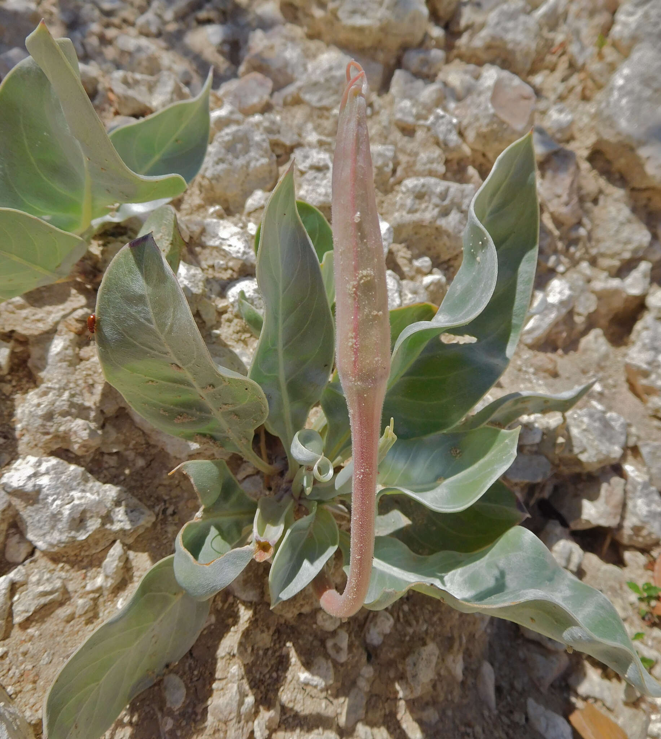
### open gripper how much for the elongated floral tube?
0.9 cm.

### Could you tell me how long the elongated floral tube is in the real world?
10.0 cm.

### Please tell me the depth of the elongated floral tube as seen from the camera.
11.8 cm.

